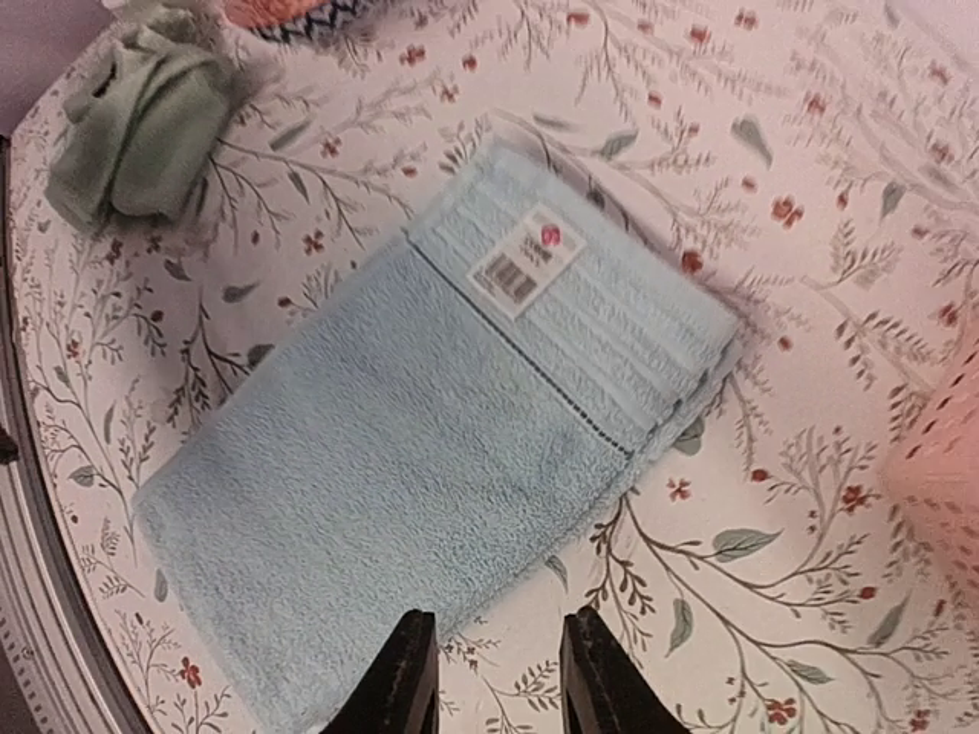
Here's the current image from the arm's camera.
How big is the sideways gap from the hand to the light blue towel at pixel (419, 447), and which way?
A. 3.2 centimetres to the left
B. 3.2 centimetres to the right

A

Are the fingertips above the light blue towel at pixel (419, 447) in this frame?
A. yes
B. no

B

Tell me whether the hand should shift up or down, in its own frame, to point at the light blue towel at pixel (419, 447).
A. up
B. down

B

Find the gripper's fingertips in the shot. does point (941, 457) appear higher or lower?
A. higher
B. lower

A

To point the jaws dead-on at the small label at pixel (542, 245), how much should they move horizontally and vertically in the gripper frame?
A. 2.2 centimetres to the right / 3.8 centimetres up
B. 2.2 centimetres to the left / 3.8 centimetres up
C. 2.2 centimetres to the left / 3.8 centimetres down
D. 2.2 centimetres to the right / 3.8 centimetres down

A

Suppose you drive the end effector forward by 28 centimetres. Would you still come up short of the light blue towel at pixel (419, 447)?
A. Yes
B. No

B

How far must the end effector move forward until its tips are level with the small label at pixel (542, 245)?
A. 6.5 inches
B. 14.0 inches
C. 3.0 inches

A

